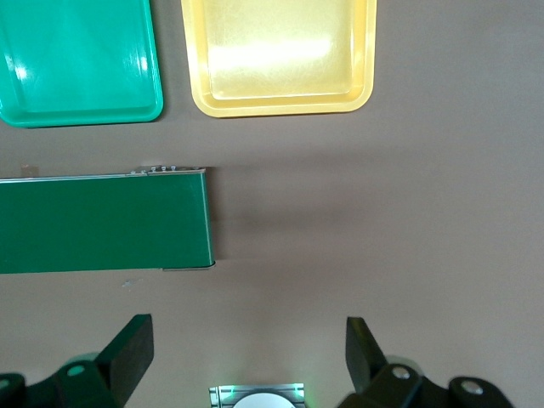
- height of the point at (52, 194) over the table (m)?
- ~0.071m
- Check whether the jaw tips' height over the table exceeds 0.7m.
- No
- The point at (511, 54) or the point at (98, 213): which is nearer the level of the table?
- The point at (511, 54)
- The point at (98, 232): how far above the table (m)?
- ~0.071m
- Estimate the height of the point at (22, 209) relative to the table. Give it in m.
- ~0.071m
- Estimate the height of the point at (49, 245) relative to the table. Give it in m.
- ~0.072m
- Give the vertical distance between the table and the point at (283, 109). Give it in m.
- ~0.023m
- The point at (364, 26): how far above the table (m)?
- ~0.020m
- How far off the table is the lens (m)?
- ~0.535m
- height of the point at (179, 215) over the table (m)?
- ~0.068m
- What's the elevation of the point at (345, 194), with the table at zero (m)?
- ~0.000m
